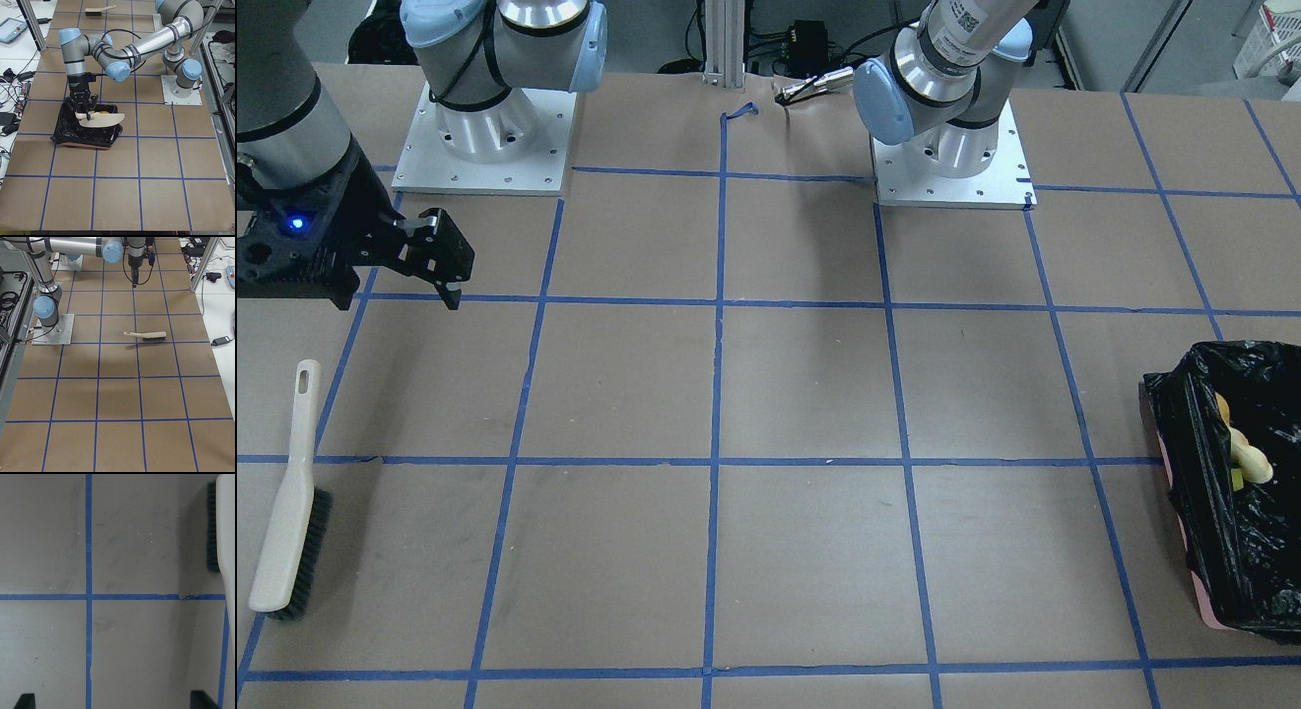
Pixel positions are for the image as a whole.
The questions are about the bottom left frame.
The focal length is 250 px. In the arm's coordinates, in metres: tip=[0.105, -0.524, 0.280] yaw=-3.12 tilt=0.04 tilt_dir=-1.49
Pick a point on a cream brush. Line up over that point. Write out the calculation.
Cream brush: at (230, 567)
Spot straight below the gripper: (100, 628)
Offset right in the image: about 0.189 m
Offset up in the image: about 0.096 m
Image right, in the arm's axes = (cos(yaw), sin(yaw)) = (cos(-3.12), sin(-3.12)) = (-1.000, -0.022)
Image up, in the arm's axes = (-sin(yaw), cos(yaw)) = (0.022, -1.000)
Move = offset right * image right + offset up * image up = 0.189 * (-1.000, -0.022) + 0.096 * (0.022, -1.000) = (-0.187, -0.100) m
Goal = tip + move = (0.105, -0.524) + (-0.187, -0.100) = (-0.082, -0.624) m
Distance to move = sqrt((-0.187)^2 + (-0.100)^2) = 0.212 m
Lined up already (within 0.02 m)? 0.212 >= 0.02, so no
